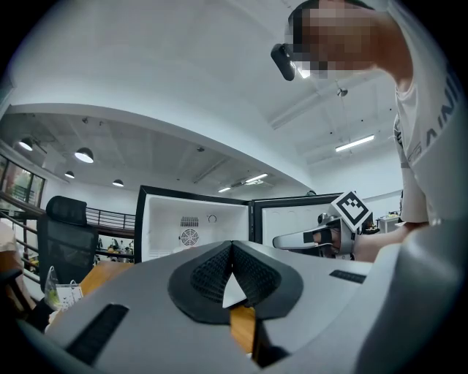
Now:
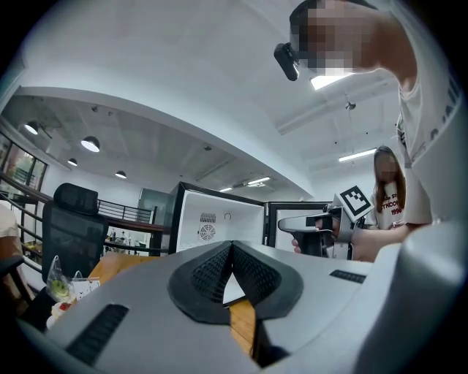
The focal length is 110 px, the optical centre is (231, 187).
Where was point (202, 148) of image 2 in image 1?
[195, 150]
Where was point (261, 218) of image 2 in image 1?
[246, 218]
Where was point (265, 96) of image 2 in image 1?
[254, 91]
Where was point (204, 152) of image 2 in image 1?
[198, 154]
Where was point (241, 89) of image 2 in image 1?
[229, 86]
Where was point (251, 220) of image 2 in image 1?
[237, 222]
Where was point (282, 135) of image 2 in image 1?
[275, 129]
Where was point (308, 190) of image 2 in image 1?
[307, 184]
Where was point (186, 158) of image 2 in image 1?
[180, 161]
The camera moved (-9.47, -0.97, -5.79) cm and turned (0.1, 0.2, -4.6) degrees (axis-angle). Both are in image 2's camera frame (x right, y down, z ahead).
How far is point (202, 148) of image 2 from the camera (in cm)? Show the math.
Same point in image 1: (195, 150)
Lens distortion: small
Corrected for the turn = (195, 150) rotated by (-0.1, -0.2, 4.6) degrees = (198, 147)
Shift in x = 198 - 202 = -4 px, too small to triangulate
Depth: about 299.8 cm
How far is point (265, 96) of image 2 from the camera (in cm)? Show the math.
Same point in image 1: (254, 91)
Lens distortion: too large to triangulate
Depth: about 196.9 cm
